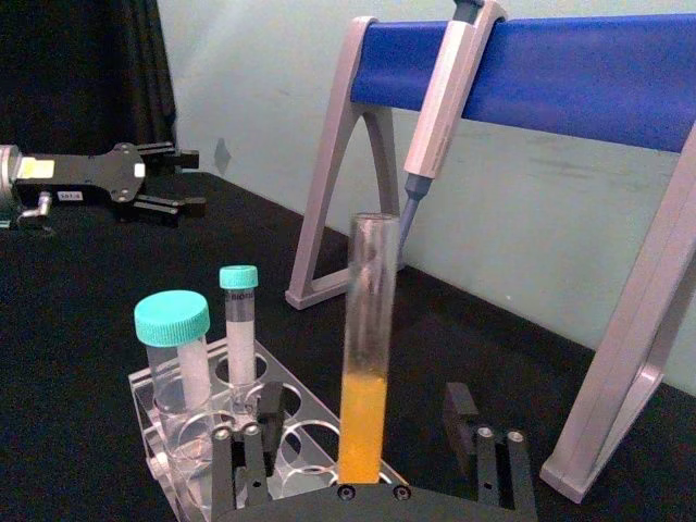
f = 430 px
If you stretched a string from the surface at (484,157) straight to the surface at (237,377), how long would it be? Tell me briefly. My estimate is 33.3 cm.
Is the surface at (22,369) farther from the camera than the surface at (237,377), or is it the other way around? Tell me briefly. The surface at (22,369) is further.
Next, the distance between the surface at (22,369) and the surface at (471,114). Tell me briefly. Somewhere around 40.0 cm.
